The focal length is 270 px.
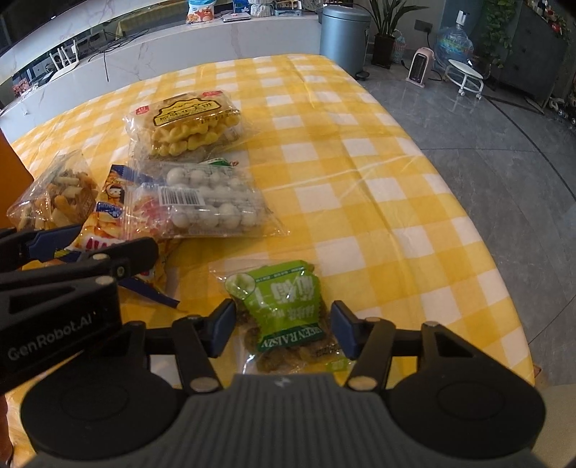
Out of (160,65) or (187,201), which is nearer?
(187,201)

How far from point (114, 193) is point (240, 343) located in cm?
12.7

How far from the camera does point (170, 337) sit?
3.15 inches

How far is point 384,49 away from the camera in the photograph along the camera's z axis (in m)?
1.314

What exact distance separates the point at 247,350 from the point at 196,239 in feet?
0.305

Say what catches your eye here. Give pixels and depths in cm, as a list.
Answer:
- green raisin packet [285, 310]: 12.6 cm

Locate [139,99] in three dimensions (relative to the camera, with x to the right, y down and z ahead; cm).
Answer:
(-22.3, -20.6, 32.9)

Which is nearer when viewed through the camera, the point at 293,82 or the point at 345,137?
the point at 345,137

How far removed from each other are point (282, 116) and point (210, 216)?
175 mm

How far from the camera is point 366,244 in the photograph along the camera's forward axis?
7.65 inches

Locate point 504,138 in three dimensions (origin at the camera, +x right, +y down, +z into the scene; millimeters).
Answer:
(1203, -541, 1073)

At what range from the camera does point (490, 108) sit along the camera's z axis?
1.287 m

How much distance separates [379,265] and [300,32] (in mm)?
1461

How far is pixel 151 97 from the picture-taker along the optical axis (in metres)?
0.331

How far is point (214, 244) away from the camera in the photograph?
0.191m

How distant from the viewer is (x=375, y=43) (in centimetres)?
129.6

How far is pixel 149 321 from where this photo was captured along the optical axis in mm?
157

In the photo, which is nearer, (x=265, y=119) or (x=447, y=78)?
(x=265, y=119)
